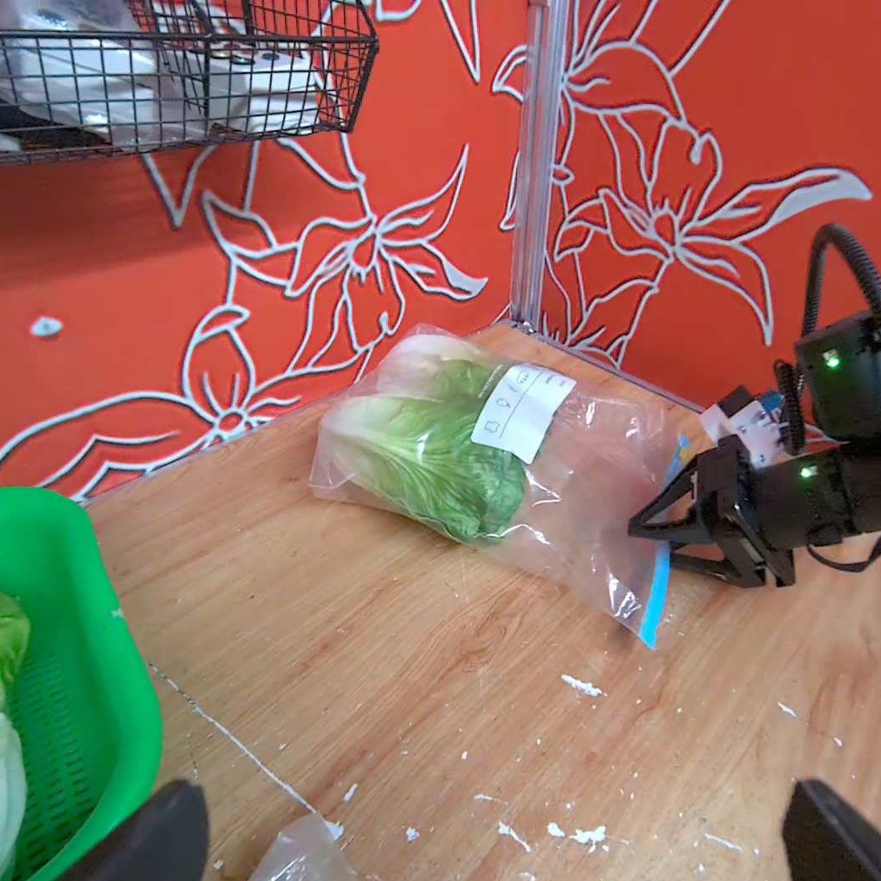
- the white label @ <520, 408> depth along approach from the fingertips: 37.4 cm
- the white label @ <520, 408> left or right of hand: right
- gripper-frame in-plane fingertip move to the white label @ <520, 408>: 1.3 cm to the right / 6.5 cm down
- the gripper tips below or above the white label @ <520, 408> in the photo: below
